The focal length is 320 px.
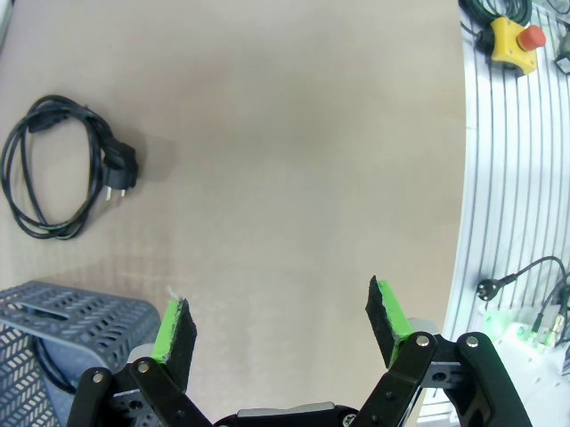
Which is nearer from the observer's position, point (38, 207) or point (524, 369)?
point (38, 207)

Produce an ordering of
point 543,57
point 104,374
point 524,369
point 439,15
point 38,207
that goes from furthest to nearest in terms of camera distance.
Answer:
point 543,57 → point 524,369 → point 38,207 → point 439,15 → point 104,374

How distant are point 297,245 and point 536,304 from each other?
50.2 centimetres

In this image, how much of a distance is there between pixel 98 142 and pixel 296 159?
19.5cm

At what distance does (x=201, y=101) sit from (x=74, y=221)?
183 mm

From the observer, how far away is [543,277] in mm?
456

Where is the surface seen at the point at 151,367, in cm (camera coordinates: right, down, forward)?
(-4.2, 4.7, 8.7)

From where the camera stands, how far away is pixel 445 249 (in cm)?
30.4

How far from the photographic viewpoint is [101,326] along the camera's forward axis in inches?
9.10

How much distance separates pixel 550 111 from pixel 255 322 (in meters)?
0.603

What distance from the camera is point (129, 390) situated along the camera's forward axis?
0.082 meters

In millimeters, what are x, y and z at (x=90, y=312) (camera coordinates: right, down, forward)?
(-183, 88, 255)

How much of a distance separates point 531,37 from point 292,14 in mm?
363

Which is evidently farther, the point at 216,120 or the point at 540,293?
the point at 540,293

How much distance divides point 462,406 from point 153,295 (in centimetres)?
30.2

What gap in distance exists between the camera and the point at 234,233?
0.303 metres

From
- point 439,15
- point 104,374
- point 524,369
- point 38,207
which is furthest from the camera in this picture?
point 524,369

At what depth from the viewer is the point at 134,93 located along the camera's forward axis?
28.7cm

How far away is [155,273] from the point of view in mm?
308

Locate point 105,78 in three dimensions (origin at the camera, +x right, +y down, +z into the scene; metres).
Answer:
(-0.192, -0.149, 0.285)

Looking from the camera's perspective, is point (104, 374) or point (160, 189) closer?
point (104, 374)

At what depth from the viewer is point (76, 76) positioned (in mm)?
284

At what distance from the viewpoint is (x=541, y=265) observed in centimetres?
45.3
